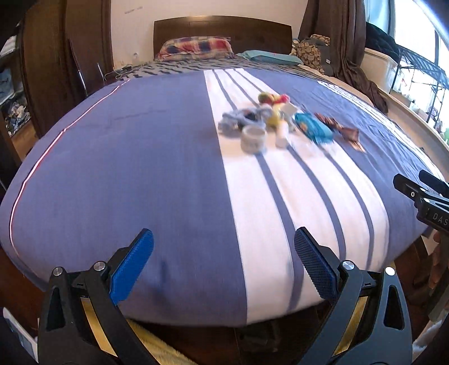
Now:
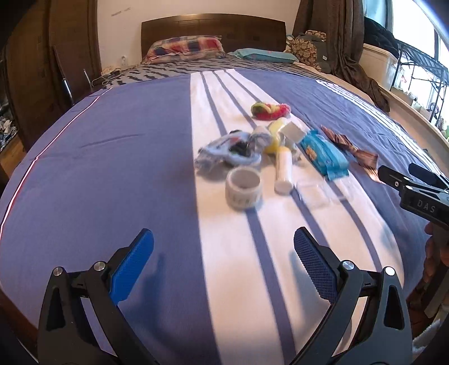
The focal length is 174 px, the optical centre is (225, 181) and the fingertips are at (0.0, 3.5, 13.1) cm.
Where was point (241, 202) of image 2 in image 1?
[252, 146]
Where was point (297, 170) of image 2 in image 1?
[292, 136]
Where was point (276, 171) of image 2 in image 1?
[276, 135]
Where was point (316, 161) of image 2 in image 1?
[307, 131]
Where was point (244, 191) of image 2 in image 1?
[254, 137]
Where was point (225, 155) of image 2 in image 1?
[241, 118]
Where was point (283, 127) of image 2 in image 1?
[283, 107]
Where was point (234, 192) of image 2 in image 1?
[248, 138]
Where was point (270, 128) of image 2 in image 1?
[272, 107]
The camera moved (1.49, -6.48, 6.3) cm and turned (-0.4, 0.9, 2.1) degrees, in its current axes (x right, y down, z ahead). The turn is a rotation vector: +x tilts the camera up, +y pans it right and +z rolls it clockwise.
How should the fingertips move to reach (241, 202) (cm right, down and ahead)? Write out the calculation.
In image 1: (252, 146)
Lens distortion: small
Corrected for the turn = (252, 146) rotated by (0.4, -0.9, -2.1) degrees = (248, 144)
Shift in y = 144 - 202 = -58 px
Pixels from centre = 144 - 181 = -37 px
Depth = (focal length * move down - pixels from centre * move ahead) / shift = (174 * (-6.48) - (-37) * 6.3) / (-58) = (-1127.52 - (-233.1)) / (-58) = -894.42 / (-58) = 15.4 cm
Right of the camera = (x - centre x) * depth / focal length = (241 - 225) * 15.4 / 174 = 1.4 cm
Down from the camera = (y - centre y) * depth / focal length = (202 - 181) * 15.4 / 174 = 1.9 cm
From the fingertips = (right, down, depth) - fingertips = (1.4, 1.9, 15.4) - (0.0, 3.5, 13.1) = (1.4, -1.6, 2.3) cm
Is that point where the fingertips would close? no
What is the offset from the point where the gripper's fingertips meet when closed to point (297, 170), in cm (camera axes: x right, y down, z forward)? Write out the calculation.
In image 1: (292, 136)
Lens distortion: too large to triangulate
Depth by eye: about 19.7 cm
Right of the camera: about 8.7 cm
Down from the camera: about -1.3 cm
From the fingertips = (right, down, depth) - fingertips = (8.7, -1.3, 19.7) - (0.0, 3.5, 13.1) = (8.7, -4.8, 6.6) cm
Is that point where the fingertips would close? no
